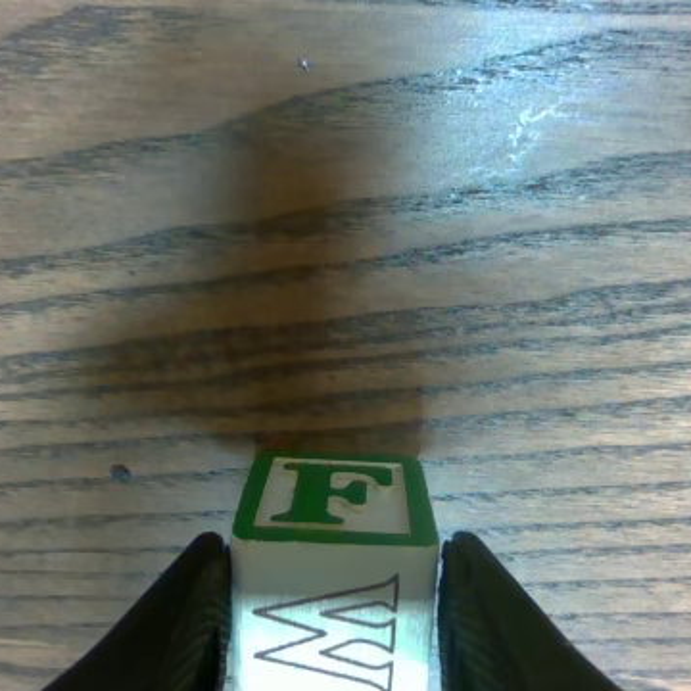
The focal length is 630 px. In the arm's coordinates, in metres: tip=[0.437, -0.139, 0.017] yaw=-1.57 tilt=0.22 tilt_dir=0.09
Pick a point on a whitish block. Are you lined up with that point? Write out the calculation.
Whitish block: at (334, 546)
Spot straight below the gripper: (320, 567)
Gap right in the image ~ 0.002 m
Gap up in the image ~ 0.010 m
Image right, in the arm's axes = (cos(yaw), sin(yaw)) = (cos(-1.57), sin(-1.57)) = (0.001, -1.000)
Image up, in the arm's axes = (-sin(yaw), cos(yaw)) = (1.000, 0.001)
Move = gap right * image right + gap up * image up = 0.002 * (0.001, -1.000) + 0.010 * (1.000, 0.001) = (0.010, -0.002) m
Target = tip + move = (0.437, -0.139) + (0.010, -0.002) = (0.447, -0.141) m
Length of the move = sqrt(0.010**2 + (-0.002)**2) = 0.010 m
Lined up (within 0.02 m)? 0.010 < 0.02, so yes
